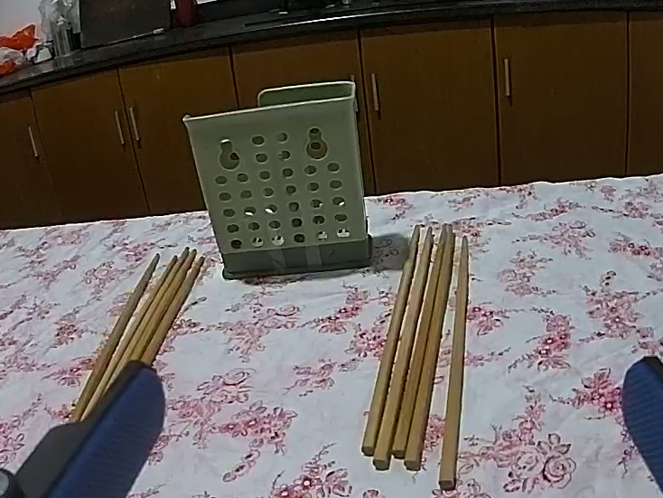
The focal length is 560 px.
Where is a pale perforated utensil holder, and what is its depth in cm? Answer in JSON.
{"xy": [281, 175], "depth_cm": 42.7}
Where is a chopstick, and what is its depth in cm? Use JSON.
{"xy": [401, 298], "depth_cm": 40.2}
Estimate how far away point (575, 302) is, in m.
0.382
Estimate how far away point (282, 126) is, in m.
0.407
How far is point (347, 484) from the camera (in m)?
0.255
